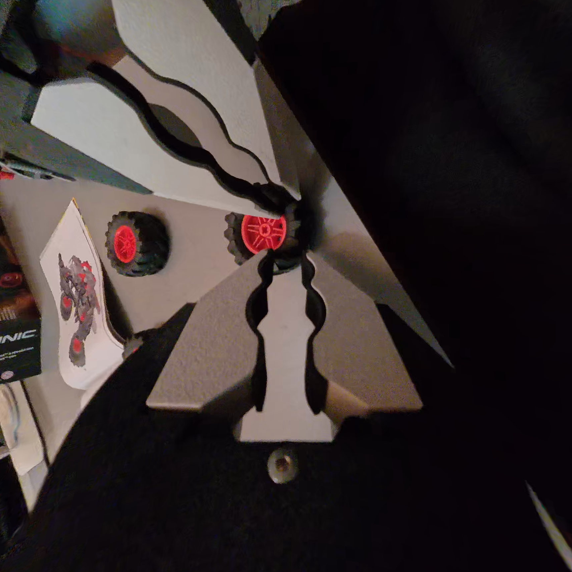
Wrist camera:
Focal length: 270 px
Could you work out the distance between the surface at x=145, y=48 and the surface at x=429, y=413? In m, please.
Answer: Between the surface at x=145, y=48 and the surface at x=429, y=413, the distance is 0.128 m.
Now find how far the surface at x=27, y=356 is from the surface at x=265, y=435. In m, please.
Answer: The surface at x=265, y=435 and the surface at x=27, y=356 are 0.386 m apart.
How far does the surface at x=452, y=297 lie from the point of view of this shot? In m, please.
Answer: The range from the camera to the surface at x=452, y=297 is 0.142 m.
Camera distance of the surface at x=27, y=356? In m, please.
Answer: The estimated depth of the surface at x=27, y=356 from the camera is 0.376 m.
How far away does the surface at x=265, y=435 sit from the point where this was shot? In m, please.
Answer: The camera sees the surface at x=265, y=435 at a depth of 0.204 m.
